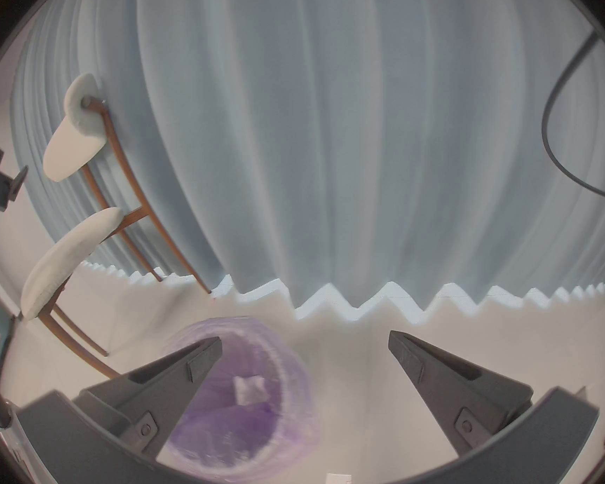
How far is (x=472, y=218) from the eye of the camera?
233 millimetres

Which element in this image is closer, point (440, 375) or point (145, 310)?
point (440, 375)

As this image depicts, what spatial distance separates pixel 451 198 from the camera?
0.838 feet

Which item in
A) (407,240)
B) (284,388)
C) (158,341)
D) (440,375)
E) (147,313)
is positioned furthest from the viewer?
(147,313)

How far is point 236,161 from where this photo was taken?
36.9 centimetres

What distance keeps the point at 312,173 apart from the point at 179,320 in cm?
66.3

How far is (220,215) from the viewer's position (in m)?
0.422

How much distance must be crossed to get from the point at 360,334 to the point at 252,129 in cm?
52.8

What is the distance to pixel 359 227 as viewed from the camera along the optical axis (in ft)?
1.014

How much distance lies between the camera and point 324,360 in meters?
0.417

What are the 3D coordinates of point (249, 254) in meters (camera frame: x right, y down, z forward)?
(-0.154, 0.036, 0.517)

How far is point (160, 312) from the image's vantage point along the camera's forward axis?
59.0 centimetres

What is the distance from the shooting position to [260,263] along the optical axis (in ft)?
1.806

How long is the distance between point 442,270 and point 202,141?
0.573 metres

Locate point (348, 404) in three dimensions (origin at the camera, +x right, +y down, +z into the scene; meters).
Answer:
(0.103, 0.374, 0.318)

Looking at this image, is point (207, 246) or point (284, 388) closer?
point (284, 388)

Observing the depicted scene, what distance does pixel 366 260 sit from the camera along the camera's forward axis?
1.156ft

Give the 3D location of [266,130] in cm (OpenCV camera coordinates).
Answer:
(-5.7, -17.3, 25.6)

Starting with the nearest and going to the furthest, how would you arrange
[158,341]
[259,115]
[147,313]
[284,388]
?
[284,388] → [259,115] → [158,341] → [147,313]

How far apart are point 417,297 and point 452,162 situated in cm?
35.1

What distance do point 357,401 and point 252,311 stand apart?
40.4 centimetres

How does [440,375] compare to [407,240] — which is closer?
[440,375]

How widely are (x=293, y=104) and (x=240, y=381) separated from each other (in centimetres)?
53.9
